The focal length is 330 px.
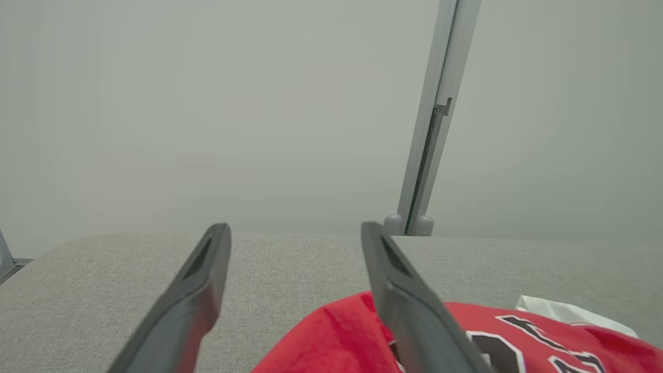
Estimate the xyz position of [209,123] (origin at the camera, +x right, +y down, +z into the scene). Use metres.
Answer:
(-0.250, -0.128, 0.659)

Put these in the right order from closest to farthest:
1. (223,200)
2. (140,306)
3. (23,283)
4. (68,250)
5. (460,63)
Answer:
1. (140,306)
2. (23,283)
3. (68,250)
4. (460,63)
5. (223,200)

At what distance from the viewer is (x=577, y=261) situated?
42.6cm

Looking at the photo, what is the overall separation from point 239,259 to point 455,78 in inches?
21.47

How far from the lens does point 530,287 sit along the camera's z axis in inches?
13.84

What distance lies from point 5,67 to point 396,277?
0.845 m

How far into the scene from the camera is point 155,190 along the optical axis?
2.314 ft

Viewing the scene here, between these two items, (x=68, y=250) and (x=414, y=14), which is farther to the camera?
(x=414, y=14)

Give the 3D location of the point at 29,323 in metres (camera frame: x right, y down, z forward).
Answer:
(-0.266, 0.121, 0.253)

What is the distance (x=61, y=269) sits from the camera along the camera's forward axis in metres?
0.331

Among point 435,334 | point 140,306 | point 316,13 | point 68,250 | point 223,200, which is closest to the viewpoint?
point 435,334

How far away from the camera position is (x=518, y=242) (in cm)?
46.8

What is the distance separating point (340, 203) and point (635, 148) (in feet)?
2.164

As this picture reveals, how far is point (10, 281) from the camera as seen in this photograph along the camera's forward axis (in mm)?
323

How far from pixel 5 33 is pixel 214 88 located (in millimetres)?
392

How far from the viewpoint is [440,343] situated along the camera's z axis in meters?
0.066

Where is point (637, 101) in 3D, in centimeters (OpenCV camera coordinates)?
(63.0, -17.6, 71.3)

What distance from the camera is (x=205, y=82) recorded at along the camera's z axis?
0.628 meters

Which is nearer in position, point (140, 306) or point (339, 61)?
point (140, 306)

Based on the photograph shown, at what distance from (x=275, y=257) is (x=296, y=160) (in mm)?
362

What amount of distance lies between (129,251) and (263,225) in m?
0.402

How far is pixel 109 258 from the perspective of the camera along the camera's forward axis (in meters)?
0.352

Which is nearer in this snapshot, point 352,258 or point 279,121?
point 352,258
